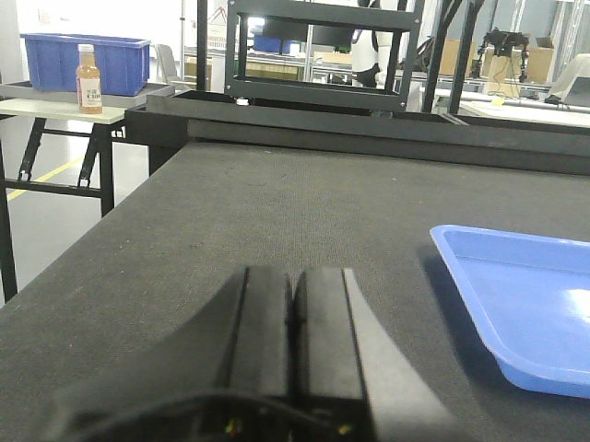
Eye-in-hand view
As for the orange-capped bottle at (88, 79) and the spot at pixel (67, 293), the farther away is the orange-capped bottle at (88, 79).
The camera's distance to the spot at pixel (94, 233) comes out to 51.3 cm.
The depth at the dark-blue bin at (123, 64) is 136.7 cm.
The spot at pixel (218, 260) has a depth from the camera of 48.2 cm.
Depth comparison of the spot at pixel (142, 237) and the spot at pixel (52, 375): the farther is the spot at pixel (142, 237).
